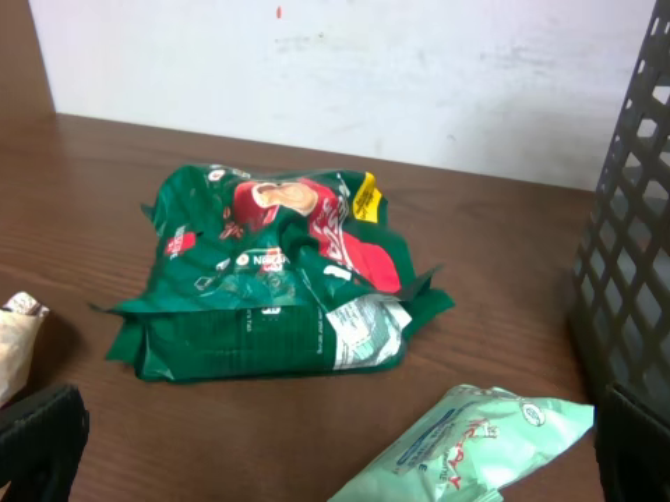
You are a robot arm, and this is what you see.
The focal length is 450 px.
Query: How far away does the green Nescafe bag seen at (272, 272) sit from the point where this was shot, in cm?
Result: about 27.4 cm
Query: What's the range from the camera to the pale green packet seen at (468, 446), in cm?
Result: about 21.3 cm
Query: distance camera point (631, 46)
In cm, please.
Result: about 50.9 cm
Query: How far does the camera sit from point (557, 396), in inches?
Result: about 3.7 in
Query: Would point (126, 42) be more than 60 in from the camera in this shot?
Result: no
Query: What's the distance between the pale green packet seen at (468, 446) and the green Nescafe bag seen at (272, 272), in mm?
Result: about 140 mm
